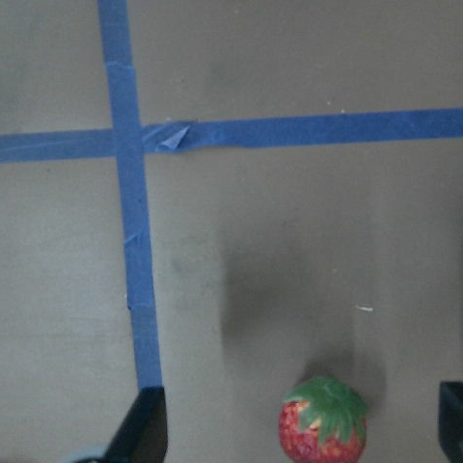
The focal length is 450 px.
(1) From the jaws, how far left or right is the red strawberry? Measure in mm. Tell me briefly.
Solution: Just about 6 millimetres to the right.
